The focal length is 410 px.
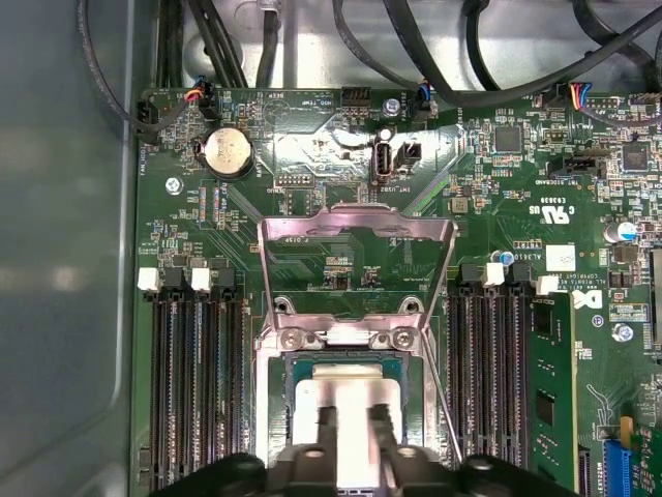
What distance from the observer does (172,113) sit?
0.164 meters

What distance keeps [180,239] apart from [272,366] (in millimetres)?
67

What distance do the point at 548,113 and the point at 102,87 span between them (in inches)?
7.26

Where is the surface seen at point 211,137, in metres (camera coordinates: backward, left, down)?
(-0.174, 0.050, -0.050)

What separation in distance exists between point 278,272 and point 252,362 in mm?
40

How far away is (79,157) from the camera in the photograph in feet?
0.464

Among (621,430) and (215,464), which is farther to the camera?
(621,430)

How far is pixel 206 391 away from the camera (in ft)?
0.563

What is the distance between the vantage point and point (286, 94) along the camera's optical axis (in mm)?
182

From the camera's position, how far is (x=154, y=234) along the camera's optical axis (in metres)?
0.177

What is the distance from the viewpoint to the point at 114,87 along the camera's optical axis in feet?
0.535

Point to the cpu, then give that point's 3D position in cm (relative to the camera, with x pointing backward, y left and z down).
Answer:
[351,398], at (-16.6, -0.9, 5.8)

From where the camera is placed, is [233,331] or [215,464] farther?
[233,331]

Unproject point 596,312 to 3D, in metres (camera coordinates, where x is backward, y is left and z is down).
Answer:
(-0.180, -0.118, 0.026)

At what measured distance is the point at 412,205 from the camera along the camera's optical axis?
0.180 meters

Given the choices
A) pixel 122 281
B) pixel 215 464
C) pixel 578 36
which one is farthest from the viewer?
pixel 578 36

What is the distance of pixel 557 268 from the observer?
0.591 ft
